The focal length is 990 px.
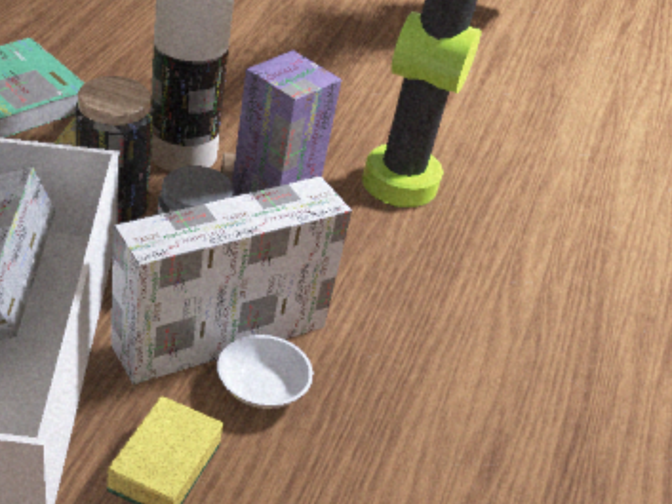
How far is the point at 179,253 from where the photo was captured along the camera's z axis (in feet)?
2.850

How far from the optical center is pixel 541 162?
137.0 centimetres

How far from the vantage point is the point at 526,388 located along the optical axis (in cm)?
104.0

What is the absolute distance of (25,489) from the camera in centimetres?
76.4

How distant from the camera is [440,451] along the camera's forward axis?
95.4cm

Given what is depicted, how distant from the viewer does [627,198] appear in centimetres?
133.5

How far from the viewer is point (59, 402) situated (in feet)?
2.603

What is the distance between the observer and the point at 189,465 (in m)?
0.845

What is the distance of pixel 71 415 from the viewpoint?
877 mm
